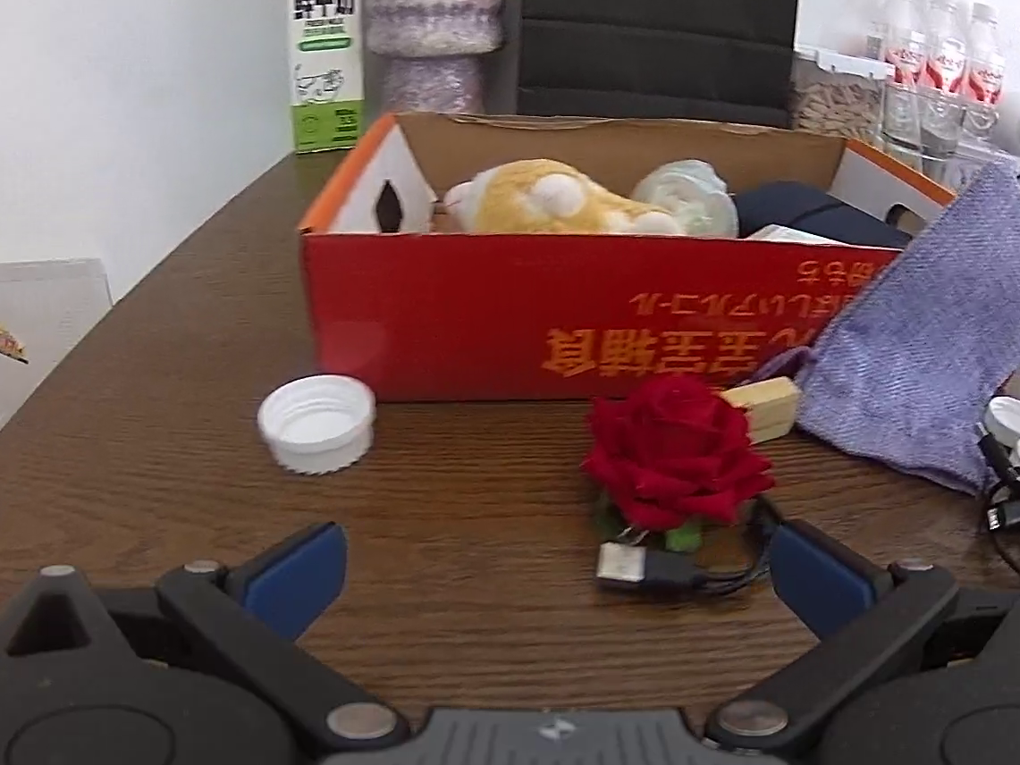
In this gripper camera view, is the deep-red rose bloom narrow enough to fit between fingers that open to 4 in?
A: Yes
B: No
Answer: A
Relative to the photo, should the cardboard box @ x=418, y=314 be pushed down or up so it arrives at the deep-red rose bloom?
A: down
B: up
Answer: A
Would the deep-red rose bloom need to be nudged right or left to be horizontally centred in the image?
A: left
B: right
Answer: A
